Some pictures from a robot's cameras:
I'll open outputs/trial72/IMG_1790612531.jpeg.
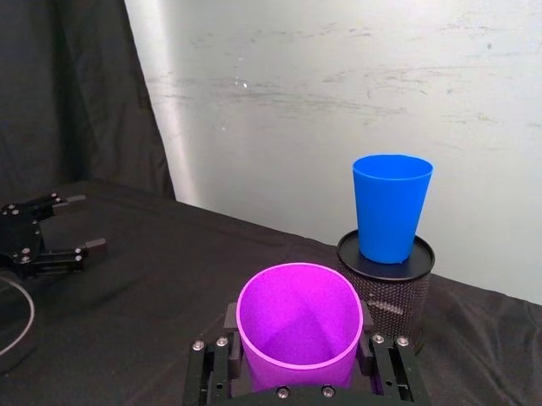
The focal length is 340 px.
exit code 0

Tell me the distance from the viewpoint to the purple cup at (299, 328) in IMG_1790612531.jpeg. ~17.1 cm
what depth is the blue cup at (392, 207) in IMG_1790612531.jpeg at ~26.4 cm
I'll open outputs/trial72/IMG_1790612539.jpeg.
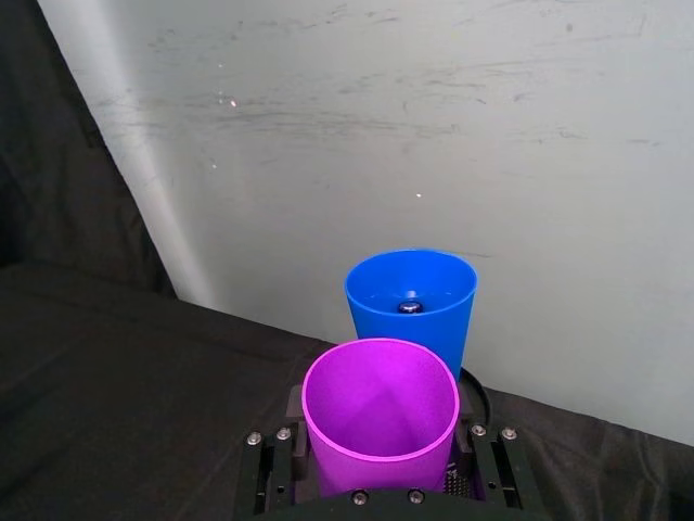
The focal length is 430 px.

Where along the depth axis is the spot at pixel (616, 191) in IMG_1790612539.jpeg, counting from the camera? ~51.3 cm
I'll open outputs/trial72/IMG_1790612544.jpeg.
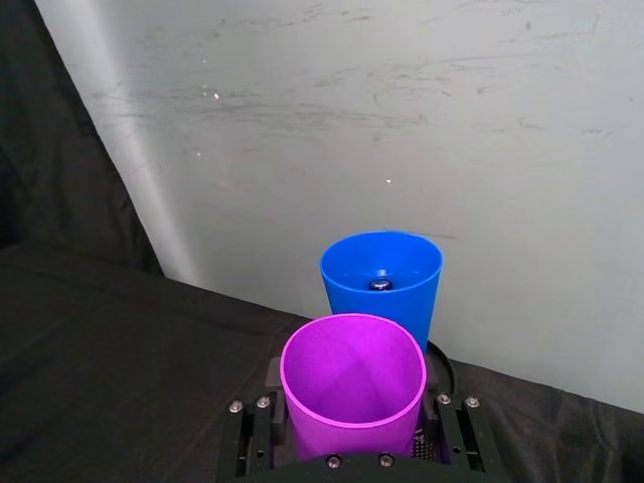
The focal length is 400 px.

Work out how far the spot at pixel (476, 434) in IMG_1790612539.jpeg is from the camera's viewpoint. ~13.5 cm
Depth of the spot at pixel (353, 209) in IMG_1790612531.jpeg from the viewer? ~79.7 cm
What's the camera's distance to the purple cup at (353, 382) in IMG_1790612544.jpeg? ~15.1 cm
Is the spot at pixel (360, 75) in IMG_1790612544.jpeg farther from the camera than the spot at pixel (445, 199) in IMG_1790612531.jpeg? No
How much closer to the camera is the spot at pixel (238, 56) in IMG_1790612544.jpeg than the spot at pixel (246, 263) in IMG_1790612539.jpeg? 26.9 cm
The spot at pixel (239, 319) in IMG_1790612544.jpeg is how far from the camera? ~45.0 cm
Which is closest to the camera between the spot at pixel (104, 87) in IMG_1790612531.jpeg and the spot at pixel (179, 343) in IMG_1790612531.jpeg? The spot at pixel (179, 343) in IMG_1790612531.jpeg
